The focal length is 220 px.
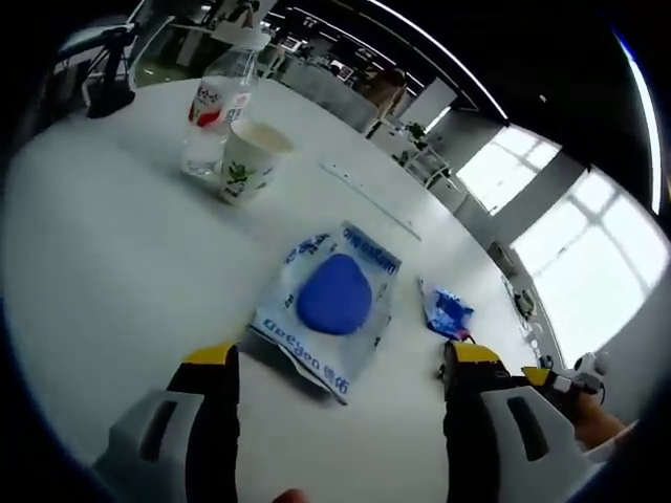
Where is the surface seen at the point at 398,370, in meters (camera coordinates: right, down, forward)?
(0.066, 0.140, 0.223)

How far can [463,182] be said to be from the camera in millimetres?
3627

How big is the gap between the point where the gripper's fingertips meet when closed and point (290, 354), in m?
0.046

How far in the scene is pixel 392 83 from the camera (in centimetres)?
200.8

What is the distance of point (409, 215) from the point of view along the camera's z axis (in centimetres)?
56.9

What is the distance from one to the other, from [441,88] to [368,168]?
5.887 metres

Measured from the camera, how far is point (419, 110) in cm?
472.1

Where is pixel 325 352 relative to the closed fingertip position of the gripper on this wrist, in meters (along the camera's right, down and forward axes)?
(-0.012, 0.043, 0.060)

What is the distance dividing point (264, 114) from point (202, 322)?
487mm

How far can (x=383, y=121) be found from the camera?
106.89 inches

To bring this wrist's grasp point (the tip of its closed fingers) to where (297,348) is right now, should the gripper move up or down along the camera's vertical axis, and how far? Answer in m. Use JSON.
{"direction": "down", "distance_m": 0.024}

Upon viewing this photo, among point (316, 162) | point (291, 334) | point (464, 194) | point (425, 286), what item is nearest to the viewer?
point (291, 334)

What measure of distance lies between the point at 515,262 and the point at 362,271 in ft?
8.988

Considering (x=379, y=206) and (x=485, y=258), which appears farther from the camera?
(x=485, y=258)

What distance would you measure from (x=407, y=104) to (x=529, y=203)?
4.223 meters

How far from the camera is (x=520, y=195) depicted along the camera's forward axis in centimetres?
234.5

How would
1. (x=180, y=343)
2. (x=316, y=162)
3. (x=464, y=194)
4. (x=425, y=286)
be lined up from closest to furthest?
1. (x=180, y=343)
2. (x=425, y=286)
3. (x=316, y=162)
4. (x=464, y=194)

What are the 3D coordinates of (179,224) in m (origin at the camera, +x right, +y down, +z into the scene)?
(-0.152, -0.023, 0.167)

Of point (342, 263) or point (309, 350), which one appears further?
point (342, 263)

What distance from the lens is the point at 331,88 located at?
87.3 centimetres

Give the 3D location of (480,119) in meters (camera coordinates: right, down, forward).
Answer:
(3.369, -3.125, 3.896)

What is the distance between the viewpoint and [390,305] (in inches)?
10.44

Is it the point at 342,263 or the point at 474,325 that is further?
the point at 474,325

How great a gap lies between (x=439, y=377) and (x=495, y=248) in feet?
7.147

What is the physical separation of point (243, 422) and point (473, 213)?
1634 millimetres

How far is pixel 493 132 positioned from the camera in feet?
11.150

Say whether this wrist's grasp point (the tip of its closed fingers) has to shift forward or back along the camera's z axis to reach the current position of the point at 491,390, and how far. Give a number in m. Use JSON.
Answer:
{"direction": "back", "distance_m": 0.069}
